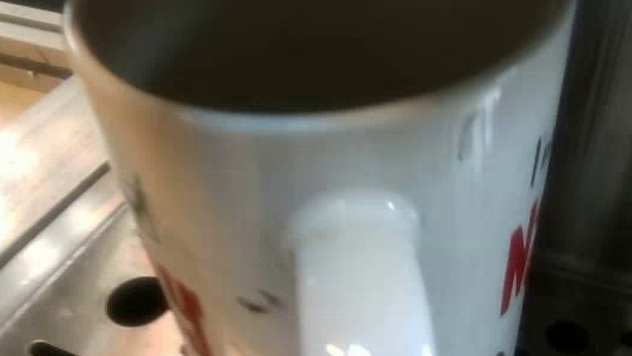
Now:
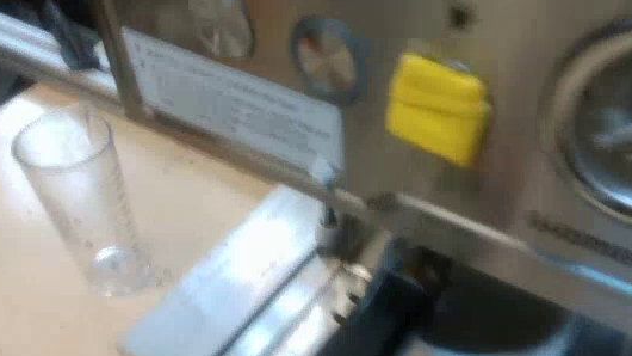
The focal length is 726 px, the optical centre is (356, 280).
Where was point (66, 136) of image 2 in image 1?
out of view
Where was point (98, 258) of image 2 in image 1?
out of view
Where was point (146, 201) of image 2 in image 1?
out of view
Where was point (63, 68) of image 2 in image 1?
out of view
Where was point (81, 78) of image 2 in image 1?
out of view
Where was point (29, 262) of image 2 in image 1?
out of view
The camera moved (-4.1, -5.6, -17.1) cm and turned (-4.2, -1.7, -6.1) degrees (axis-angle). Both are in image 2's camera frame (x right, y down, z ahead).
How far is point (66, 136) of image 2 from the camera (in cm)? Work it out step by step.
Same point in image 1: out of view, so can't triangulate
Depth ≈ 41.5 cm
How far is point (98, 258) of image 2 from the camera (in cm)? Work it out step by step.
Same point in image 1: out of view, so can't triangulate
Depth ≈ 44.0 cm
